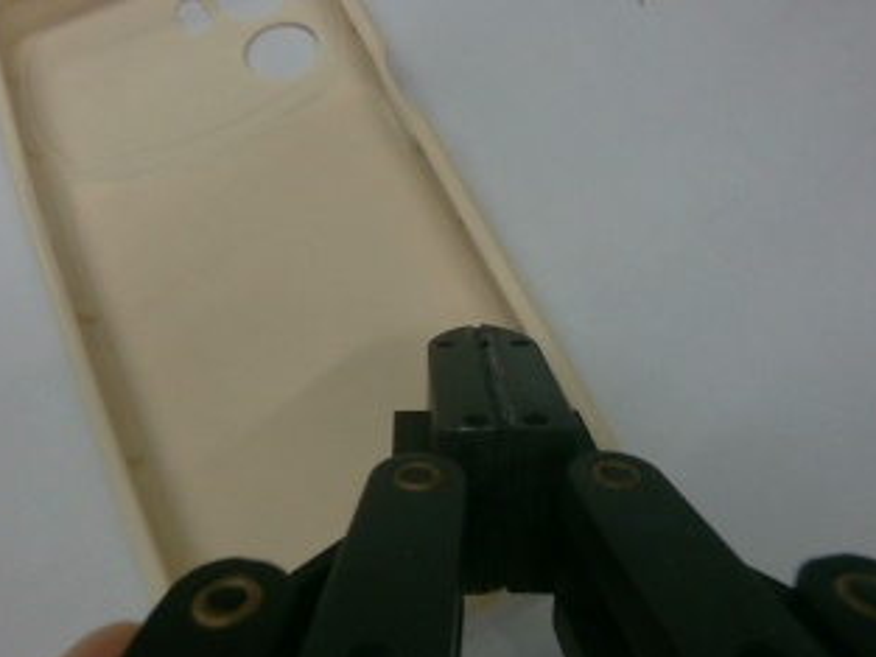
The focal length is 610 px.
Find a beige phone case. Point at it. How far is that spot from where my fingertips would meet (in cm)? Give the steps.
Where the fingertips would meet: pixel (478, 376), depth ≈ 11.4 cm
Beige phone case: pixel (261, 233), depth ≈ 13.0 cm
Ahead = object depth - fingertip depth = 13.0 - 11.4 = 1.6 cm
Right of the fingertips ≈ -4.5 cm
Down from the fingertips ≈ -2.9 cm
Total distance = √(ahead² + right² + down²) = √(1.6² + (-4.5)² + (-2.9)²) = 5.6 cm
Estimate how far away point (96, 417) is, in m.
0.117
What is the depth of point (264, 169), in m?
0.135
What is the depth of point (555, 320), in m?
0.122
